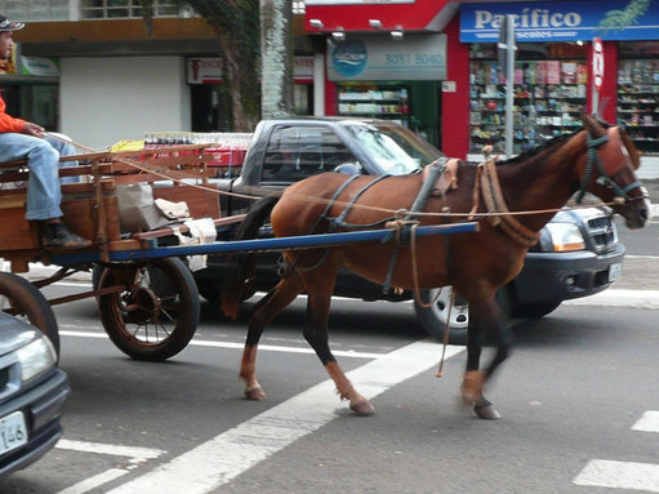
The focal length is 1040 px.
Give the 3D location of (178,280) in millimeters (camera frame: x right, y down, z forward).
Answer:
(-1129, 251, 7812)

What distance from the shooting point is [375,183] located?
685cm

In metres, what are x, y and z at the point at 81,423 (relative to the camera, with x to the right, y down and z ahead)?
(-1.53, 1.09, 6.46)

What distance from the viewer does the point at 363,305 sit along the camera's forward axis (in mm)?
10580

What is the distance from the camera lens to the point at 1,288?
22.7 ft

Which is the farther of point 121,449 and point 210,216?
point 210,216

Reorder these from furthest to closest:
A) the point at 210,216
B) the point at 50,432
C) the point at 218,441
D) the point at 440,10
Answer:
the point at 440,10, the point at 210,216, the point at 218,441, the point at 50,432

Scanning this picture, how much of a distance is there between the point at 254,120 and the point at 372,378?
15034 mm

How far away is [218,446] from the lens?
19.3 ft

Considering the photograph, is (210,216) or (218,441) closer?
(218,441)

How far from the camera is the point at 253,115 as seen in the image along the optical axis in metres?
22.3

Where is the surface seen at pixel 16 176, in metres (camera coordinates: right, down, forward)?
(-2.05, -0.46, 6.87)

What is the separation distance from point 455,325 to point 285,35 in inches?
296

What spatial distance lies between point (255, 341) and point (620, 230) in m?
11.1

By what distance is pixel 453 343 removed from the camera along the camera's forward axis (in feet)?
28.2

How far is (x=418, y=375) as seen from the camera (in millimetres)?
7511

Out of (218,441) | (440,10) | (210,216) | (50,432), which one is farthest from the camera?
(440,10)

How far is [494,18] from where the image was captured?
26026 millimetres

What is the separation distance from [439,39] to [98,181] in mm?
21436

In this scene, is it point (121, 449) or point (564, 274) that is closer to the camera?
point (121, 449)

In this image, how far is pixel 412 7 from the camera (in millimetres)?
26365

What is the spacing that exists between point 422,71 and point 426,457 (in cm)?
2258

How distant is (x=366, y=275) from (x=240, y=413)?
3.95ft
